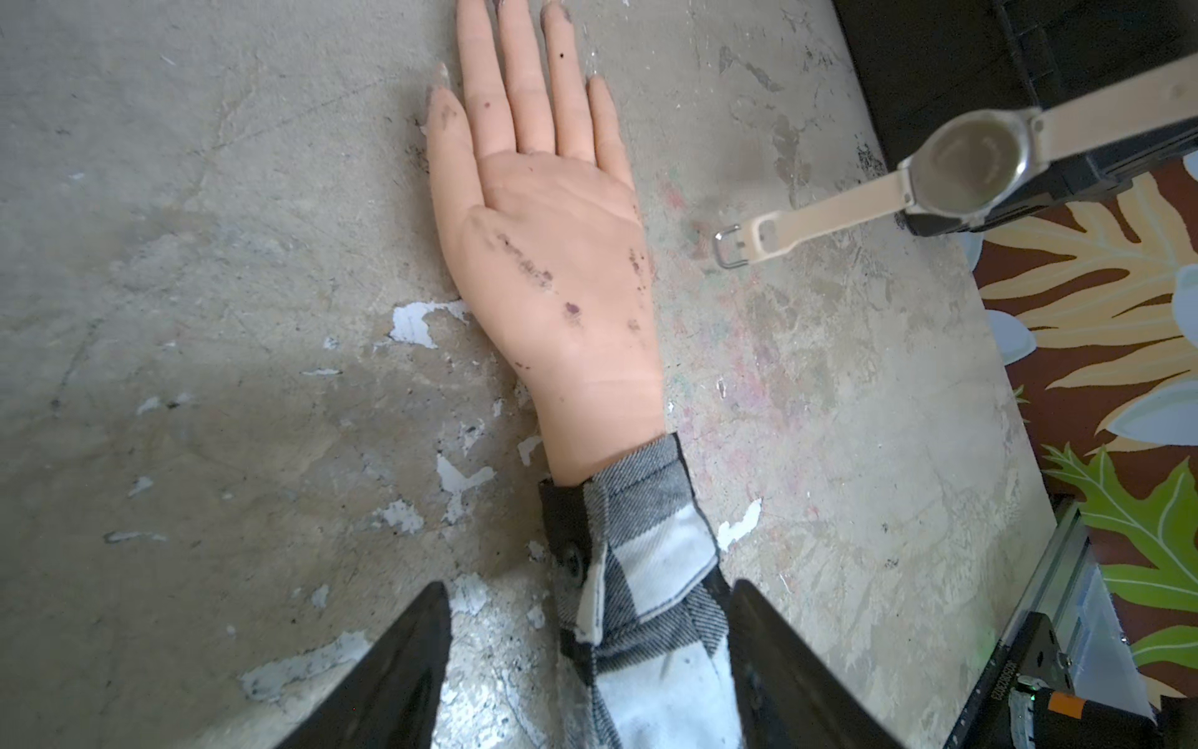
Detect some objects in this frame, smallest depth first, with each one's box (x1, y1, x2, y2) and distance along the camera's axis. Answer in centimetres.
plaid fabric sleeve: [540, 435, 741, 749]; 12.5 cm
mannequin hand: [426, 0, 665, 486]; 14.9 cm

